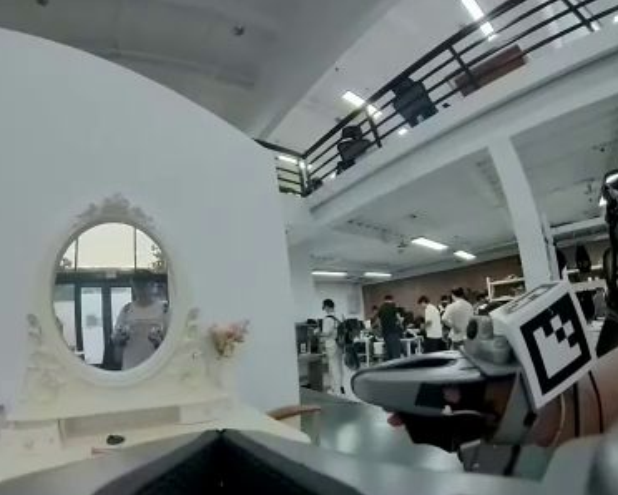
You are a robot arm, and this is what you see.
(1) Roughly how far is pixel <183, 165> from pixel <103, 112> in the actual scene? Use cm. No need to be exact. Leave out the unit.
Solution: 45
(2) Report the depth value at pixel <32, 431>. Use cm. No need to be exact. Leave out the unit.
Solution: 25
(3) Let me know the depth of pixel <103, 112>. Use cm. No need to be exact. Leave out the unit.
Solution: 86
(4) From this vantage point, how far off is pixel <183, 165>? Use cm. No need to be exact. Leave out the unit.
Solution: 104
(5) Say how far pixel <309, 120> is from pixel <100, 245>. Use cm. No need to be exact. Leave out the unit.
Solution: 539
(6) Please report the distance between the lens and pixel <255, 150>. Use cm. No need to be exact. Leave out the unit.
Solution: 141
